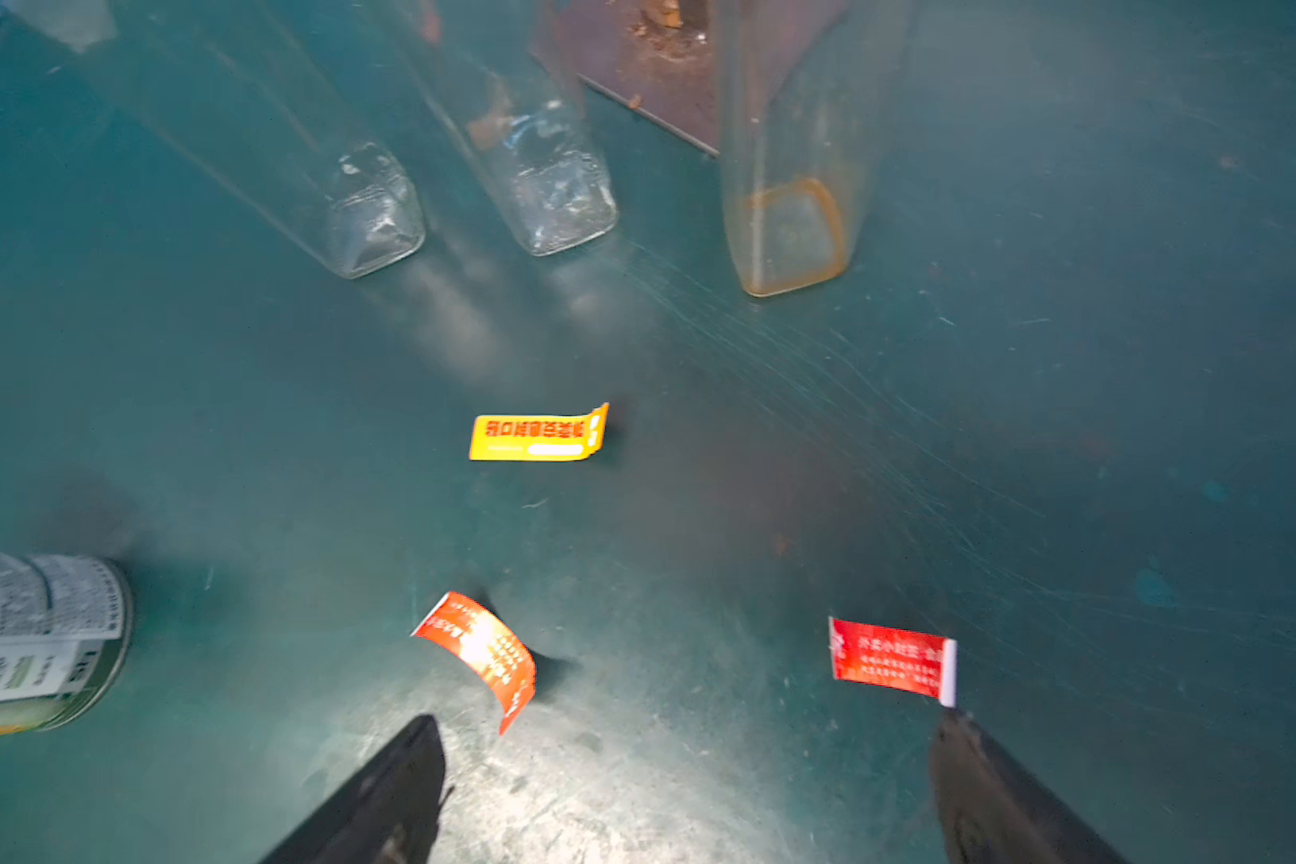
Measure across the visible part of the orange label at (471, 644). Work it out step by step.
Real size ≈ 5.7 cm
Edges: (436, 606), (526, 704)
Size in pixels = √((526 − 436)² + (704 − 606)²) = 133 px
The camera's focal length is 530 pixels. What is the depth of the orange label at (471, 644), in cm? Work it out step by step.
Depth = focal length × real size ÷ size in pixels = 530 × 5.7 ÷ 133 = 22.7 cm
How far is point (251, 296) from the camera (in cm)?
30.5
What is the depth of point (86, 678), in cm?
24.9
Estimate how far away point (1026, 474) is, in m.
0.229
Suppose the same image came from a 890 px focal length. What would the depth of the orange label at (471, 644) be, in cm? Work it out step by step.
Depth = focal length × real size ÷ size in pixels = 890 × 5.7 ÷ 133 = 38.1 cm
